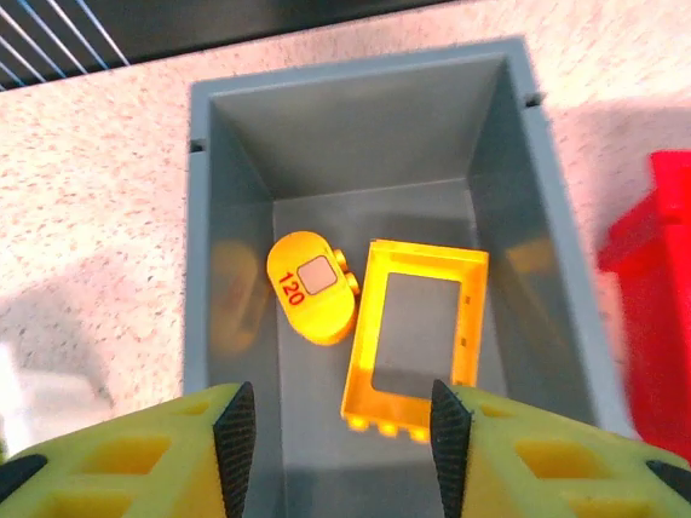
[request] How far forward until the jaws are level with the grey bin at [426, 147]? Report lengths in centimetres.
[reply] 19.5 centimetres
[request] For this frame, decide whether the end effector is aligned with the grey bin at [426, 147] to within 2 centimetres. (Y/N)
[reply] N
